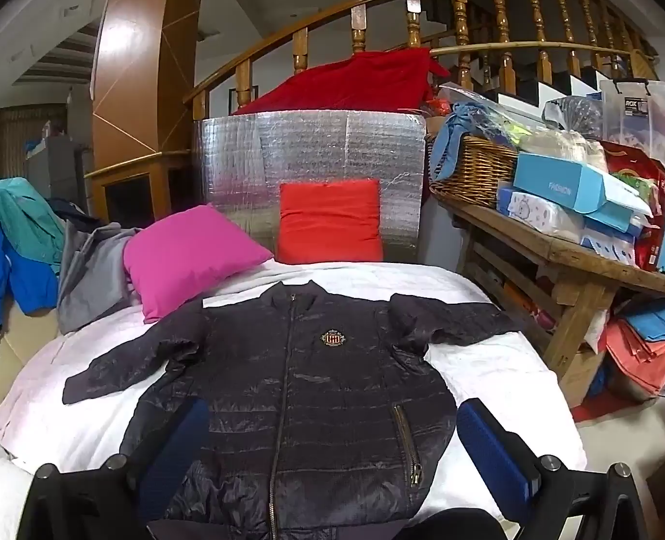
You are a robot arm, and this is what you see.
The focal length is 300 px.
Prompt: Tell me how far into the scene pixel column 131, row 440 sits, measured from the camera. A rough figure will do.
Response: The camera is 0.31m from pixel column 131, row 440.

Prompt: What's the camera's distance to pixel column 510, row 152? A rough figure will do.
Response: Its depth is about 0.71m.

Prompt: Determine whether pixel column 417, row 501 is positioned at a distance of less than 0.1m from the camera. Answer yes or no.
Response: no

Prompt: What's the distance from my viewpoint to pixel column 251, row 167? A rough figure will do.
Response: Depth: 1.20m.

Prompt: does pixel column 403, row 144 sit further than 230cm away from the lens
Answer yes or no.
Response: no

